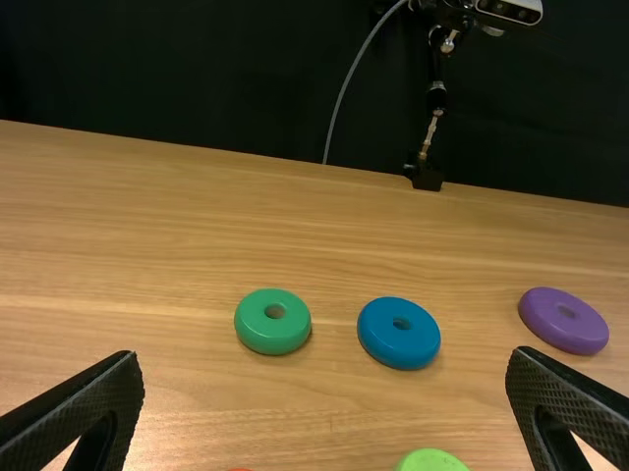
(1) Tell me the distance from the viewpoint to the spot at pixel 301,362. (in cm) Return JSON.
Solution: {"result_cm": 27.7}
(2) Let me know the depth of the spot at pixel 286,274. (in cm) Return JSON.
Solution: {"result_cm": 36.1}
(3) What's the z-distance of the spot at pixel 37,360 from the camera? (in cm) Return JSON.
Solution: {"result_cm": 23.9}
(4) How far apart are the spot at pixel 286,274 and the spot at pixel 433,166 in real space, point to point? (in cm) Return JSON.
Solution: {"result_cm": 36.4}
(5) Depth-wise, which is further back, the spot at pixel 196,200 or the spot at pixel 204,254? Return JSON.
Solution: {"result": "spot at pixel 196,200"}
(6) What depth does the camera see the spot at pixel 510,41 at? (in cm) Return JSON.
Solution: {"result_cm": 65.2}
